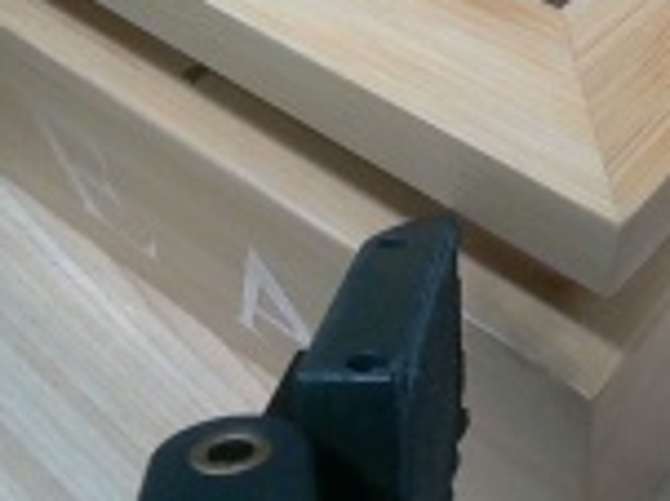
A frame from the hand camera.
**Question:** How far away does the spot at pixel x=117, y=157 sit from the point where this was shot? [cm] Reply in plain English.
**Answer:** The spot at pixel x=117, y=157 has a depth from the camera of 17.7 cm.

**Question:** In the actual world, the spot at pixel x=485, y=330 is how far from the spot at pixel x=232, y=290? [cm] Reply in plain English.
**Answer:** The vector from the spot at pixel x=485, y=330 to the spot at pixel x=232, y=290 has a length of 8.7 cm.

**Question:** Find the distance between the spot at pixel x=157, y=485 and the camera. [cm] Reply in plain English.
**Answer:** The distance from the camera to the spot at pixel x=157, y=485 is 6.9 cm.

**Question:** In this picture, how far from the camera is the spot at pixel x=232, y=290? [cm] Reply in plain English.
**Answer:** The range from the camera to the spot at pixel x=232, y=290 is 18.2 cm.

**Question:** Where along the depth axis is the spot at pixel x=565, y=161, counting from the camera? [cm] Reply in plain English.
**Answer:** The spot at pixel x=565, y=161 has a depth from the camera of 8.9 cm.

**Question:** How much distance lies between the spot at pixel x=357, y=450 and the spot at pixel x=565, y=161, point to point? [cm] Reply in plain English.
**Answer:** Straight-line distance, the spot at pixel x=357, y=450 to the spot at pixel x=565, y=161: 3.4 cm.

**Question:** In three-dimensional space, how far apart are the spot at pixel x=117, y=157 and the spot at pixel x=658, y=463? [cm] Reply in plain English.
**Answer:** The distance from the spot at pixel x=117, y=157 to the spot at pixel x=658, y=463 is 10.7 cm.

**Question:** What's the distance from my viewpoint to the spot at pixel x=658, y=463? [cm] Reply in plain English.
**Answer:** The camera depth at the spot at pixel x=658, y=463 is 15.9 cm.

